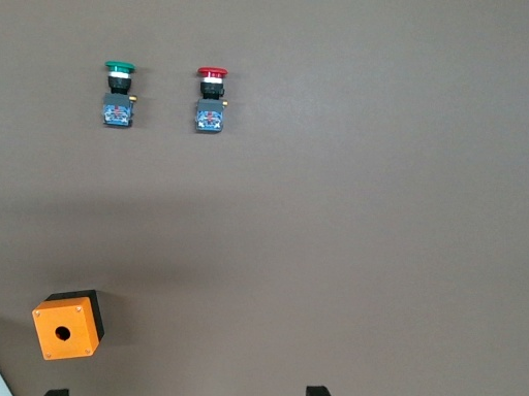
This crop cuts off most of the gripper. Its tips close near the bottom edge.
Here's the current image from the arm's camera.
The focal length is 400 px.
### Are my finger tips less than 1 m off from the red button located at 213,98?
Yes

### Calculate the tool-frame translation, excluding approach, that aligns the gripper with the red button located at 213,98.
0.012 m right / 0.213 m up

